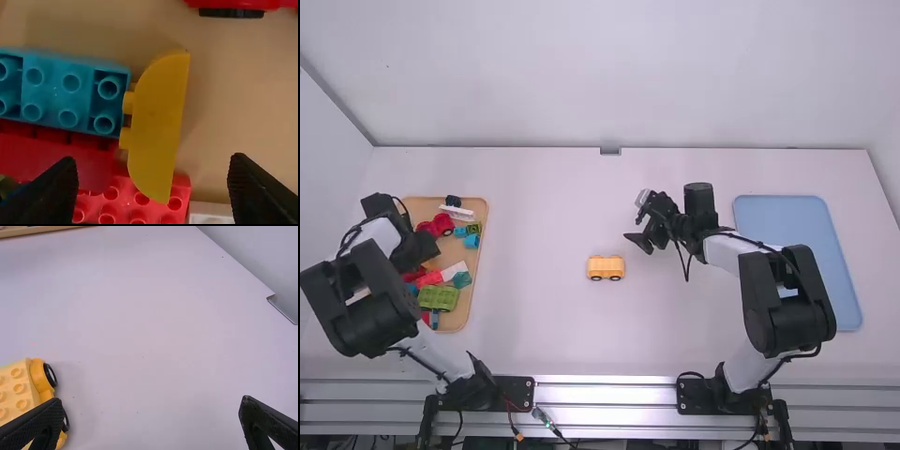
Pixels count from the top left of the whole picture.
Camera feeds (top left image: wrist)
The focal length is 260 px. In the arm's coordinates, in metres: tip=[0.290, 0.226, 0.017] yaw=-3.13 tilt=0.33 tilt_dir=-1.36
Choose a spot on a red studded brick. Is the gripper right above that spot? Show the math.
Red studded brick: at (133, 209)
Where the gripper would land: (156, 153)
Error right in the image ≈ -0.012 m
Error up in the image ≈ -0.041 m
Image right, in the arm's axes = (cos(yaw), sin(yaw)) = (cos(-3.13), sin(-3.13)) = (-1.000, -0.012)
Image up, in the arm's axes = (-sin(yaw), cos(yaw)) = (0.012, -1.000)
Move = error right × image right + error up × image up = -0.012 × (-1.000, -0.012) + (-0.041) × (0.012, -1.000) = (0.012, 0.041) m
New position = tip + move = (0.290, 0.226) + (0.012, 0.041) = (0.302, 0.267) m
Distance to move = √(0.012² + 0.041²) = 0.043 m
Lined up (within 0.02 m)? 0.043 ≥ 0.02, so no
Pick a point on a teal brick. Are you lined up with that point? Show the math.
Teal brick: at (53, 89)
Where the gripper would land: (156, 153)
Error right in the image ≈ -0.046 m
Error up in the image ≈ 0.026 m
Image right, in the arm's axes = (cos(yaw), sin(yaw)) = (cos(-3.13), sin(-3.13)) = (-1.000, -0.012)
Image up, in the arm's axes = (-sin(yaw), cos(yaw)) = (0.012, -1.000)
Move = error right × image right + error up × image up = -0.046 × (-1.000, -0.012) + 0.026 × (0.012, -1.000) = (0.046, -0.025) m
New position = tip + move = (0.290, 0.226) + (0.046, -0.025) = (0.336, 0.201) m
Distance to move = √(0.046² + (-0.025)²) = 0.052 m
Lined up (within 0.02 m)? 0.052 ≥ 0.02, so no
